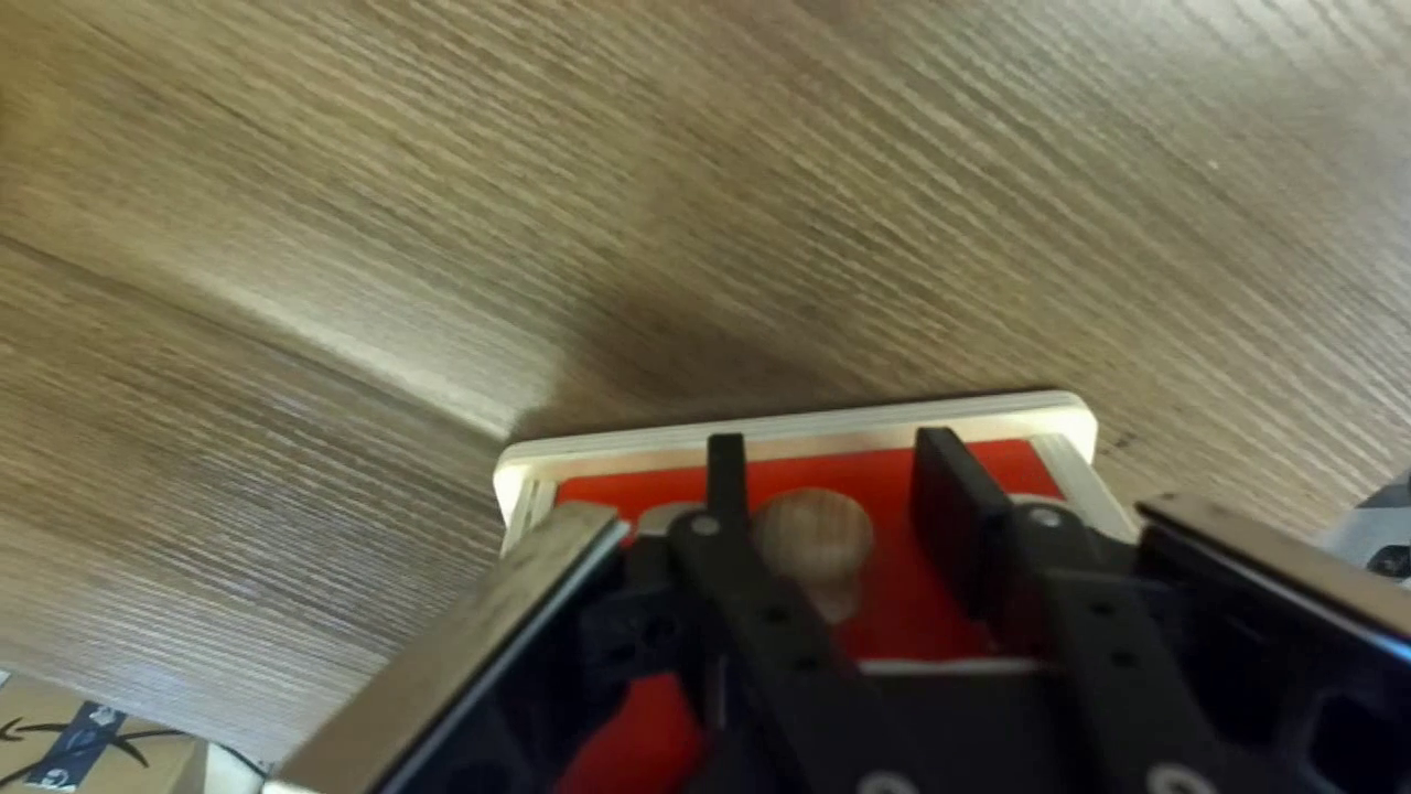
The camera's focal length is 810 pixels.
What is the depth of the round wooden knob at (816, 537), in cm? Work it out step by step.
Real size ~ 2.4 cm
Opposite edges: (775, 496), (860, 580)
Size in the image = sqrt((860 - 775)**2 + (580 - 496)**2) = 120 px
Distance = focal length * real size / size in the image = 810 * 2.4 / 120 = 16.2 cm
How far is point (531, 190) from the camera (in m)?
0.178
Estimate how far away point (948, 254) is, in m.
0.184
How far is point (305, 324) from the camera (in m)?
0.197
